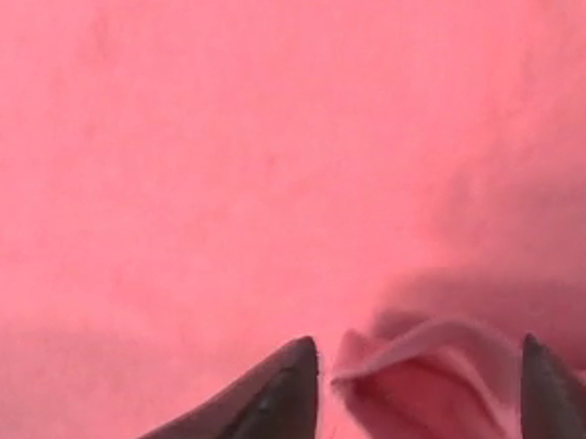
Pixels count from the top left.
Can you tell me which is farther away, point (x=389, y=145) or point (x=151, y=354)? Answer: point (x=151, y=354)
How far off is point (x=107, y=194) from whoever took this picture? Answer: about 21.9 cm
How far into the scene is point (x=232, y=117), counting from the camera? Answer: about 20.3 cm
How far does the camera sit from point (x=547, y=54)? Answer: about 17.6 cm
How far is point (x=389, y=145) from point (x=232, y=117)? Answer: about 4.0 cm
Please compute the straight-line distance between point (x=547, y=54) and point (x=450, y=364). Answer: about 7.8 cm
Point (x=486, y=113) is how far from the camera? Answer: about 18.3 cm
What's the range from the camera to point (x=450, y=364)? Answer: about 18.8 cm
